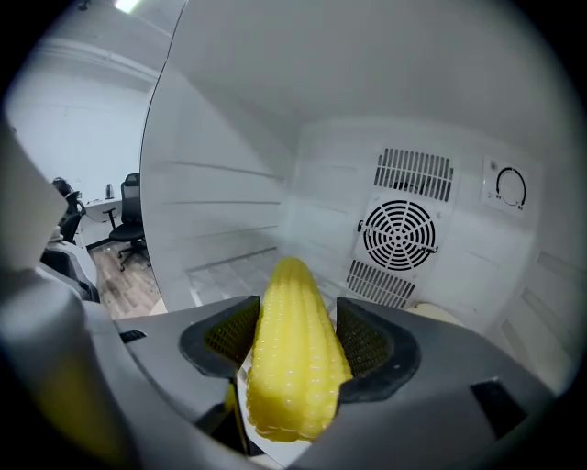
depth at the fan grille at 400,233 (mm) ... 126
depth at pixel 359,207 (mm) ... 161
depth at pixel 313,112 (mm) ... 145
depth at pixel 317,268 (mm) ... 215
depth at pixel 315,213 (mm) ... 206
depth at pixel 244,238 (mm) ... 194
